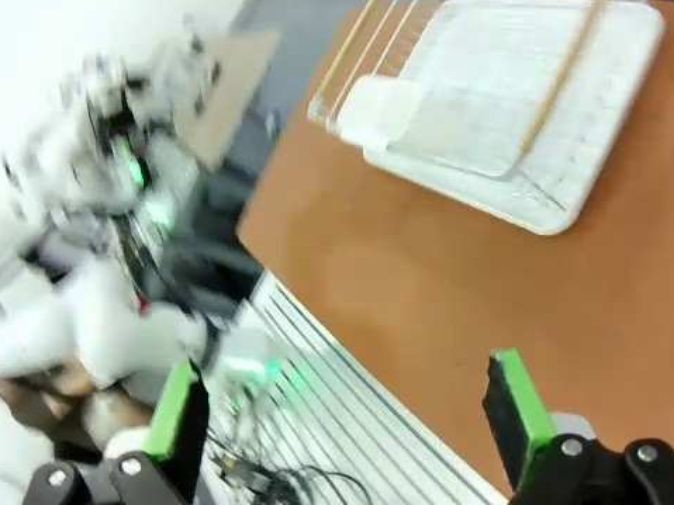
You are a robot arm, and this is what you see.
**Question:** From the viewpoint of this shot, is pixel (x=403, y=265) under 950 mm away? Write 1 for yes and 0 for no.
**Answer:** 1

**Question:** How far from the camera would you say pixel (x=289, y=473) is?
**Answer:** 853 mm

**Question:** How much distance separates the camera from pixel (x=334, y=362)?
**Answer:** 876 mm

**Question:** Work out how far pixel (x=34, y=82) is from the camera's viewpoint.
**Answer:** 4091 mm

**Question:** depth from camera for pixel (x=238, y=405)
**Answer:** 985 mm

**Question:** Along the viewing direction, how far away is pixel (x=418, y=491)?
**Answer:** 644 mm

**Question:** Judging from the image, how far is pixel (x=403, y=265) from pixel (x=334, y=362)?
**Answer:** 263 mm

